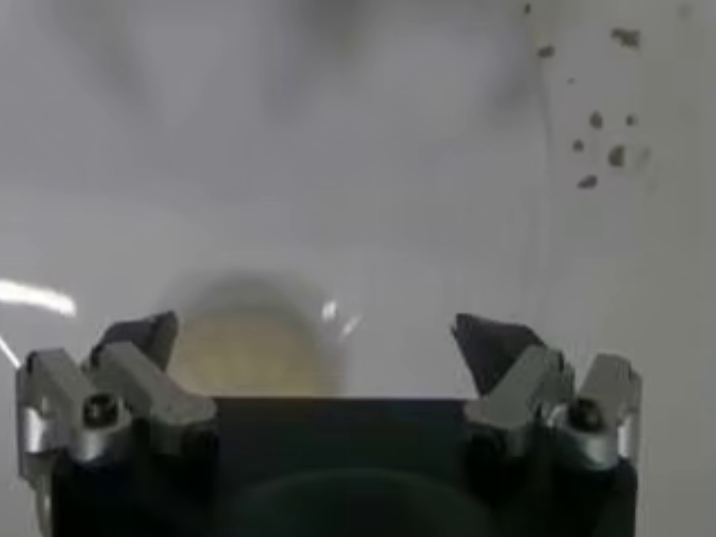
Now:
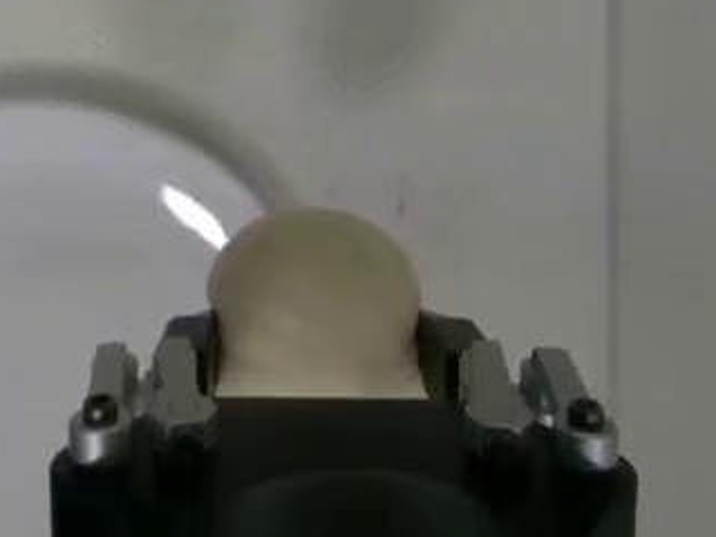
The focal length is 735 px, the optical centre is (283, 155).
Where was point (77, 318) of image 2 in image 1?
[223, 135]
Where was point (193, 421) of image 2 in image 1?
on the gripper
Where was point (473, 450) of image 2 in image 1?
on the gripper
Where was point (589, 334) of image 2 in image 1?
out of view
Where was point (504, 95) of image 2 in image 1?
out of view
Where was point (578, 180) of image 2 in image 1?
out of view
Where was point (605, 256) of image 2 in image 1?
out of view
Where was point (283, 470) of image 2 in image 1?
on the gripper
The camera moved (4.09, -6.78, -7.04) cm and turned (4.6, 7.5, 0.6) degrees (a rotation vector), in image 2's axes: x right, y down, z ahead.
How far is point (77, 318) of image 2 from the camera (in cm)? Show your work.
In image 1: (223, 135)
Lens distortion: small
Without the rotation = (223, 135) rotated by (-4.6, -7.5, -0.6) degrees = (124, 195)
Disparity in y = 195 - 318 = -123 px
Pixels from centre = 195 - 155 = 40 px
Depth = (focal length * move down - pixels from centre * move ahead) / disparity = (735 * (-6.78) - 40 * (-7.04)) / (-123) = (-4983.3 - (-281.6)) / (-123) = -4701.7 / (-123) = 38.2 cm
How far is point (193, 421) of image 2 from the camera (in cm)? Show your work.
In image 1: it moves with the camera, so can't triangulate
Depth ≈ 14.3 cm
